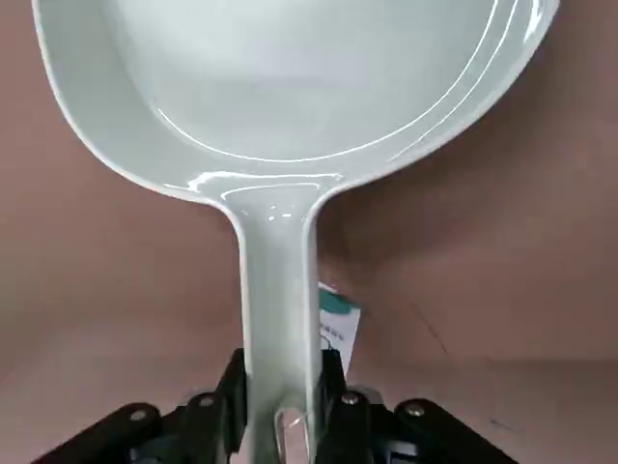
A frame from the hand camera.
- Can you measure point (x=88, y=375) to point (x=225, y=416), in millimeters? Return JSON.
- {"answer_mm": 247}
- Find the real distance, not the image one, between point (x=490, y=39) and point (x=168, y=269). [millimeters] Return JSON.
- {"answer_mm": 220}
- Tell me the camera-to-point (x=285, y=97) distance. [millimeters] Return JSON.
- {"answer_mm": 186}
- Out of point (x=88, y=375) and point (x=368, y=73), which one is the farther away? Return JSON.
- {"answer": "point (x=88, y=375)"}
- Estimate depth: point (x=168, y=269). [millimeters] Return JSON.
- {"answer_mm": 249}
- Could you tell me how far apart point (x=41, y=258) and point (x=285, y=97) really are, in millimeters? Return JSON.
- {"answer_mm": 223}
